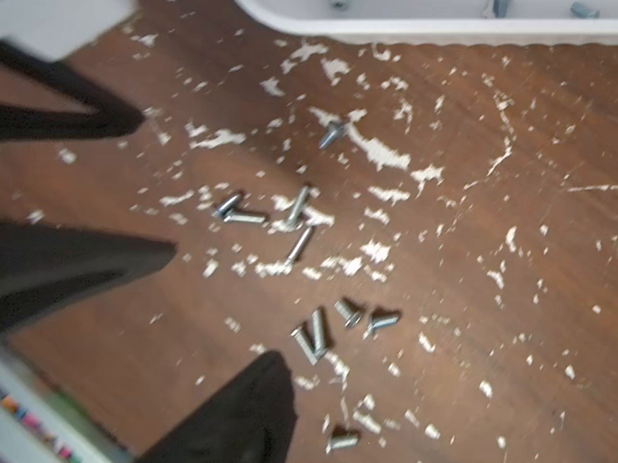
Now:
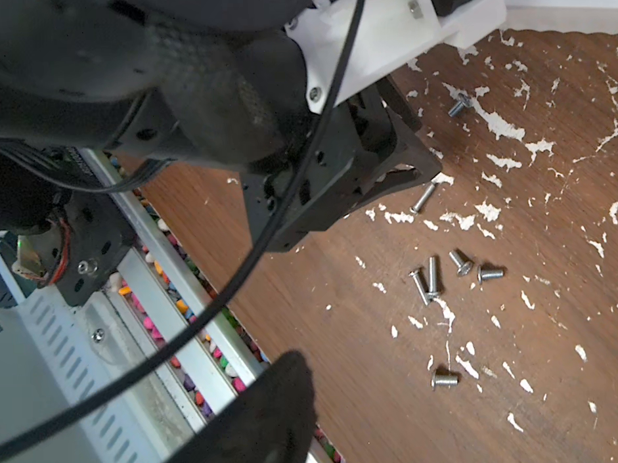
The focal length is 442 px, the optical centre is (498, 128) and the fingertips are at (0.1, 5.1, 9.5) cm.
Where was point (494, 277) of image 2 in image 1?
[388, 322]
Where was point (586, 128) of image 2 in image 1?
[476, 150]
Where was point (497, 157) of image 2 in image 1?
[381, 190]
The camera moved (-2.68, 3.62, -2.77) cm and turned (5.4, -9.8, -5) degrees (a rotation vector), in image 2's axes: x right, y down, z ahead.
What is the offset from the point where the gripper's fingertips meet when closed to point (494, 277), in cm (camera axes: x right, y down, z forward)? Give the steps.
Match in image 1: (388, 322)
Lens distortion: small
Without the rotation = (388, 322) rotated by (-5.4, 9.8, 5) degrees = (444, 360)
Shift in y = 360 - 277 = 83 px
Pixels from centre = 360 - 128 = 232 px
Depth = (focal length * move down - pixels from centre * move ahead) / shift = (442 * 3.62 - 232 * (-2.77)) / 83 = (1600.04 - (-642.64)) / 83 = 2242.68 / 83 = 27.0 cm
Right of the camera: about -0.2 cm
Down from the camera: about 8.5 cm
From the fingertips = (right, down, depth) - fingertips = (-0.2, 8.5, 27.0) - (0.1, 5.1, 9.5) = (-0.3, 3.4, 17.5) cm
Is that point where the fingertips would close? no
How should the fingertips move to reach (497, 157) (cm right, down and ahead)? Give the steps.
Match in image 1: (381, 190)
Lens distortion: small
Without the rotation = (381, 190) rotated by (-5.4, 9.8, 5) degrees = (451, 223)
Shift in y = 223 - 157 = 66 px
Pixels from centre = 223 - 128 = 95 px
Depth = (focal length * move down - pixels from centre * move ahead) / shift = (442 * 3.62 - 95 * (-2.77)) / 66 = (1600.04 - (-263.15)) / 66 = 1863.19 / 66 = 28.2 cm
Right of the camera: about 0.0 cm
Down from the camera: about 1.7 cm
From the fingertips = (right, down, depth) - fingertips = (0.0, 1.7, 28.2) - (0.1, 5.1, 9.5) = (-0.1, -3.4, 18.7) cm
Is that point where the fingertips would close? no
